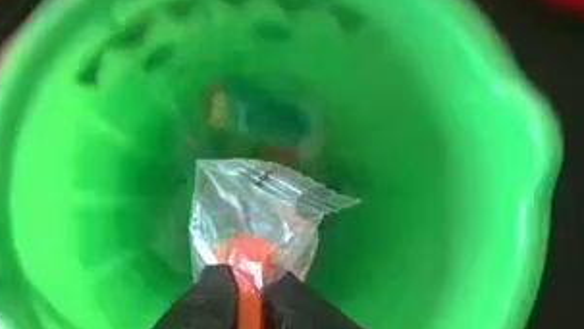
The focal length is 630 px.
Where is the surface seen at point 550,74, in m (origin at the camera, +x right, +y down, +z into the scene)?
(0.125, -0.044, 0.332)

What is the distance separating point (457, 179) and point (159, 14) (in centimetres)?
11.3

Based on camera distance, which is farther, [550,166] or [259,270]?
[550,166]

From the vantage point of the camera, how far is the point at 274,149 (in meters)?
0.288

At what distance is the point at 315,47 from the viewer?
24.2 centimetres

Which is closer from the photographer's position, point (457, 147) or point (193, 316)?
point (193, 316)

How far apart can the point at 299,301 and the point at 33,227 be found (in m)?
0.130

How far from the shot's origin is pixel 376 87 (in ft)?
0.776

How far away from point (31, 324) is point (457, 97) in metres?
0.146

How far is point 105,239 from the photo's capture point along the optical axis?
24.9 cm

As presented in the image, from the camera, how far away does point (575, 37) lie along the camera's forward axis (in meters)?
0.335

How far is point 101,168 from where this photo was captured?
0.812 ft

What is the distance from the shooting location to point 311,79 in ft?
0.867

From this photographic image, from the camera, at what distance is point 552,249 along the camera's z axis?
1.070 feet

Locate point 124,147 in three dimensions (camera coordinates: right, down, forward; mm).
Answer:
(-73, -8, 266)

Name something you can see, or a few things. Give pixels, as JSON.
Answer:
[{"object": "clear-wrapped candy", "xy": [259, 216]}]

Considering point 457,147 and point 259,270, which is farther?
point 457,147

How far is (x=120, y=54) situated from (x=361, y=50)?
85mm
